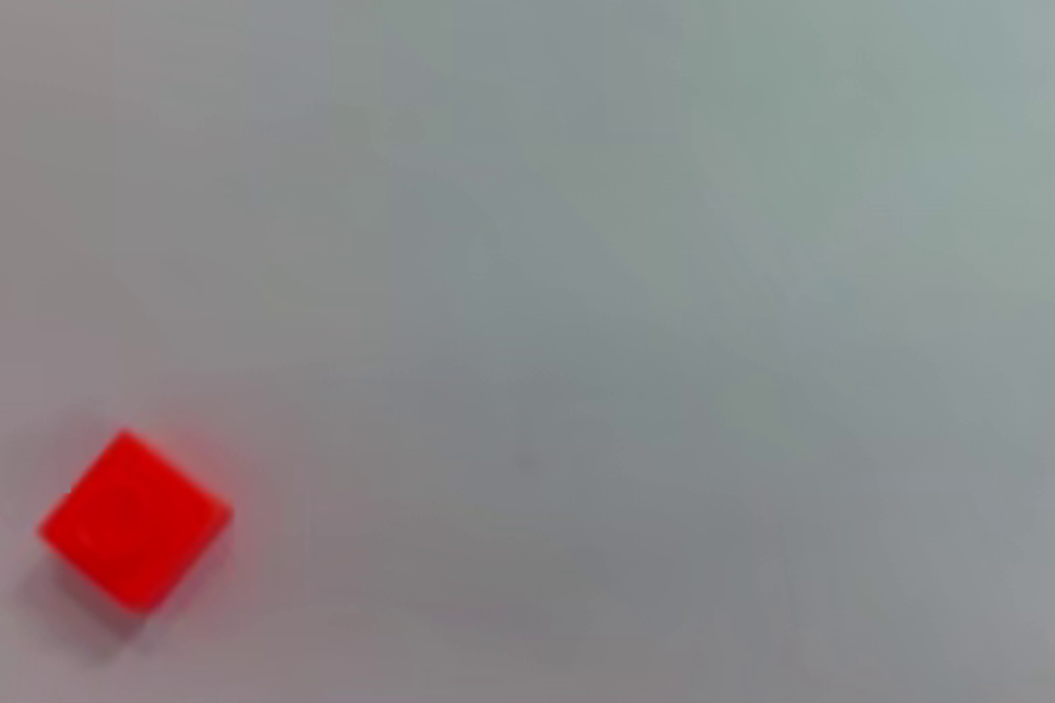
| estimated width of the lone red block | 1.6 cm |
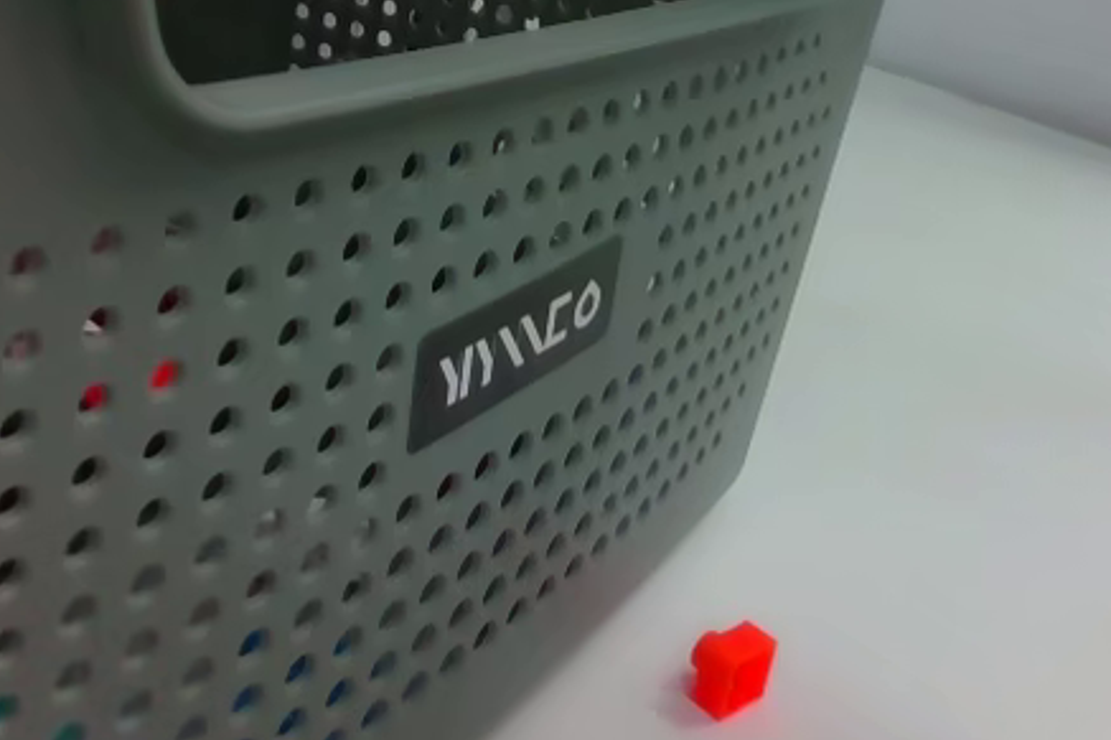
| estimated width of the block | 1.8 cm |
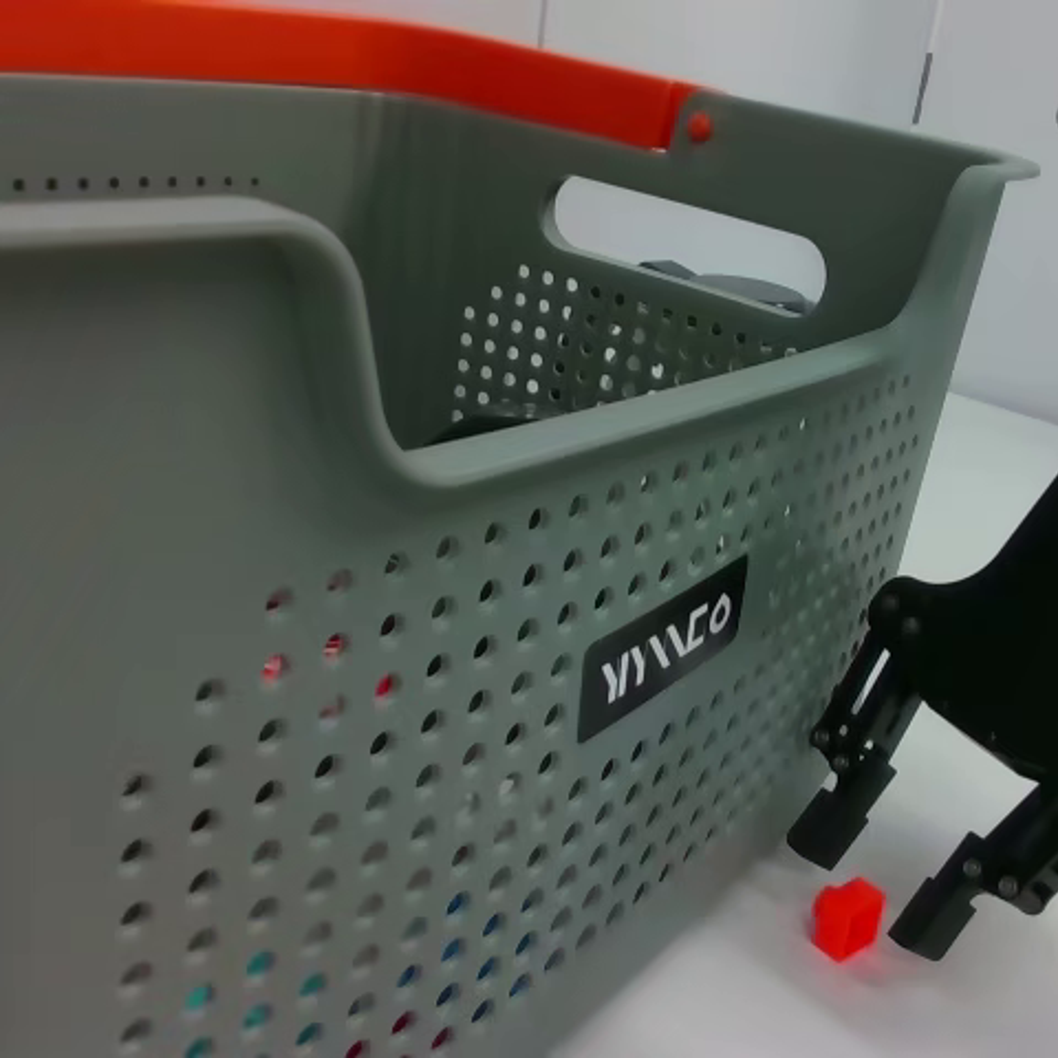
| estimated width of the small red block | 1.8 cm |
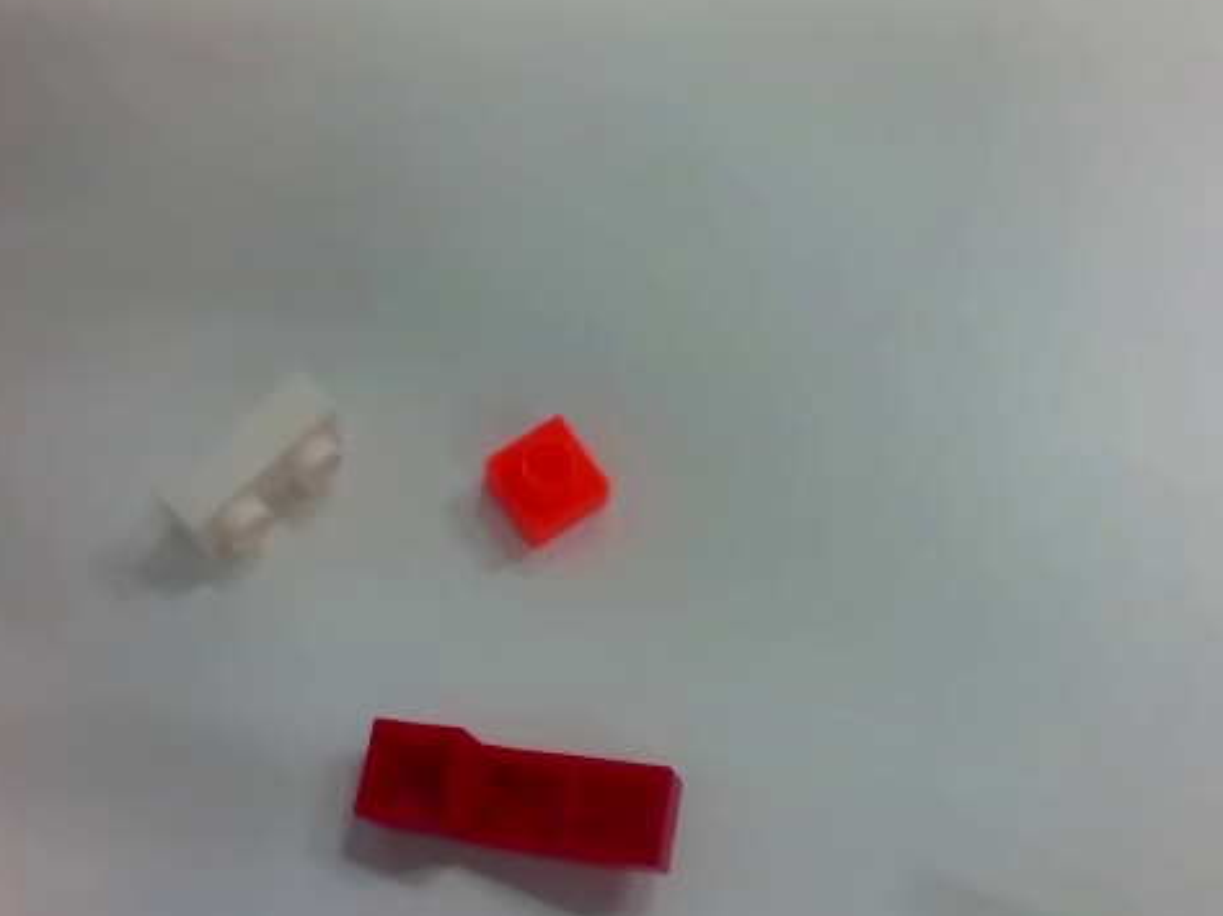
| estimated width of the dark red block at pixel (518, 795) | 1.6 cm |
